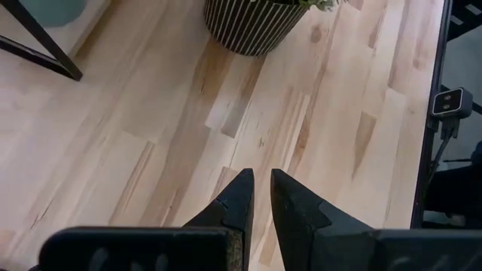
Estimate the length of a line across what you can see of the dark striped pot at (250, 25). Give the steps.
Physical size ≈ 12.0 cm
Edge pixels: (208, 27), (292, 27)
Apparent size = 292 − 208 = 84 px
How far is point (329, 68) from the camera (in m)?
0.404
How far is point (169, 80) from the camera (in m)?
0.326
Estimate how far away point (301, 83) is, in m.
0.383
